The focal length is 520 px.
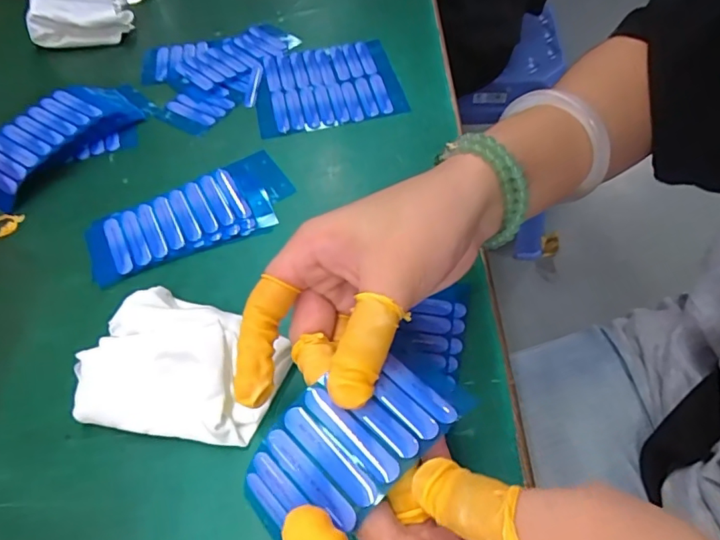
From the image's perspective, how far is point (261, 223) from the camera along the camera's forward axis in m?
0.348

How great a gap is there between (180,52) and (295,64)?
11.0 centimetres

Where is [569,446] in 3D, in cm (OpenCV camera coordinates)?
(15.8, 13.4, 38.9)

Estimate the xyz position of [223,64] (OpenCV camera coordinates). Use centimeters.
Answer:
(-12.0, -18.0, 45.4)

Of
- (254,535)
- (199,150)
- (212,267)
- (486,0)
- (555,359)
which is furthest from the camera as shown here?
(486,0)

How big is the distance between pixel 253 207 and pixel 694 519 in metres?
0.363

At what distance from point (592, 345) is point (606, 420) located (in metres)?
0.079

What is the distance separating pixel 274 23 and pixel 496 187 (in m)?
0.356

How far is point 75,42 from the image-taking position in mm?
488

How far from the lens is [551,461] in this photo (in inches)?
15.12

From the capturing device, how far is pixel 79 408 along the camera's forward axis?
0.887 feet

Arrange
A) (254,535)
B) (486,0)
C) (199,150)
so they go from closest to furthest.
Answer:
(254,535)
(199,150)
(486,0)

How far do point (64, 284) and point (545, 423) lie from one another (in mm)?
358

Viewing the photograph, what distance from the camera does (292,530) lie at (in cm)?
17.4

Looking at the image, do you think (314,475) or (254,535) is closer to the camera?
(314,475)

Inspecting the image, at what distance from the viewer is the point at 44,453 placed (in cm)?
27.4

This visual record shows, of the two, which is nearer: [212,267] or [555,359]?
[212,267]

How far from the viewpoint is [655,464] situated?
1.239 feet

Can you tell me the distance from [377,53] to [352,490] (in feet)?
1.271

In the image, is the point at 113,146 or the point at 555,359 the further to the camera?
the point at 555,359

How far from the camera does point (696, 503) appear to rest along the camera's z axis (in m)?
0.343

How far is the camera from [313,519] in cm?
17.3

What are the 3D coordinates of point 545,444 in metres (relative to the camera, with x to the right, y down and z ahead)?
(0.141, 0.132, 0.390)
